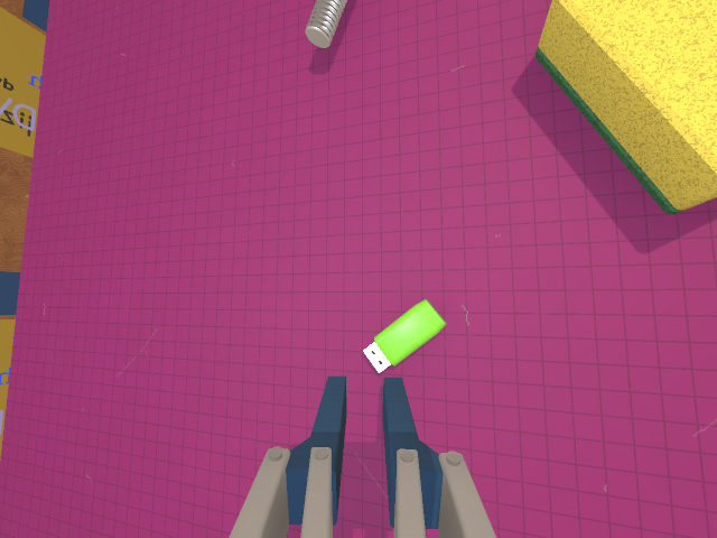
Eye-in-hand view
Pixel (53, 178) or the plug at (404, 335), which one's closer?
the plug at (404, 335)
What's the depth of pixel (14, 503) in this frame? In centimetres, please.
about 24.6 centimeters
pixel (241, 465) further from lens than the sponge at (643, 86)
yes
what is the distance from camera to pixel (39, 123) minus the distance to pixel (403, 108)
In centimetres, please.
about 10.3 centimeters
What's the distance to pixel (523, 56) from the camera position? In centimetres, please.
about 16.3 centimeters
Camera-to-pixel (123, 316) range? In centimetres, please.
about 23.0 centimeters
